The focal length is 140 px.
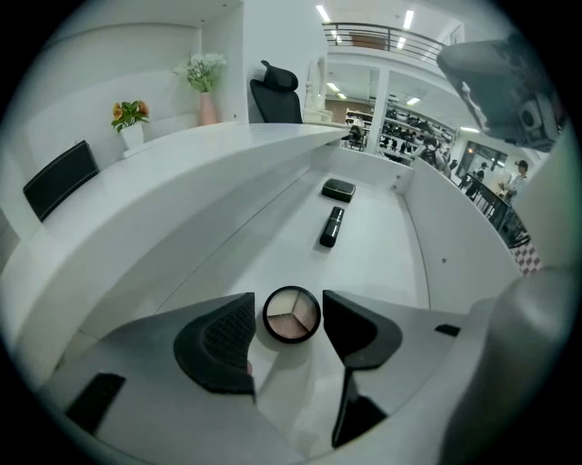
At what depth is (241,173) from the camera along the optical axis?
0.181 ft

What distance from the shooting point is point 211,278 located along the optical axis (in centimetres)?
13.9

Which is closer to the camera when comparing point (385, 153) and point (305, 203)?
point (305, 203)

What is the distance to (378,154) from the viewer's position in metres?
3.21

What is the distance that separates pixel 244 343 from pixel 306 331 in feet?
0.14

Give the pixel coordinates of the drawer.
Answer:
[428, 273]

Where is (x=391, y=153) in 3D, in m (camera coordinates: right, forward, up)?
(2.866, 3.019, 2.114)

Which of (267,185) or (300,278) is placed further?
(267,185)

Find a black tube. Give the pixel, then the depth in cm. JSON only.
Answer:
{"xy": [331, 226], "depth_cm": 18.0}

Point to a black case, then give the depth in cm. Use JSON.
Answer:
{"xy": [338, 190], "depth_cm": 26.1}

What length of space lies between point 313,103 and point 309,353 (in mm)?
1934

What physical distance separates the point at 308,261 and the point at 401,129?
4.82 m

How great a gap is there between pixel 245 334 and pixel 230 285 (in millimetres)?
70

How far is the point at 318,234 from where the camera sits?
7.66 inches

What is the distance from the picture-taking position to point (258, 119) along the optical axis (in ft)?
2.21

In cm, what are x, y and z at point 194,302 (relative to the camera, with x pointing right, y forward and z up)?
(-9.9, 11.5, -7.8)

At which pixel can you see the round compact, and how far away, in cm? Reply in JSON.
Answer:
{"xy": [291, 315], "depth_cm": 8.5}

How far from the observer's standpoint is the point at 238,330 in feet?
0.22

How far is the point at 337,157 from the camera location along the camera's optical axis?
0.34 meters

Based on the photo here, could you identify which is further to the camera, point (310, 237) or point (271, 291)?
point (310, 237)

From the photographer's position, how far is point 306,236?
19.1cm
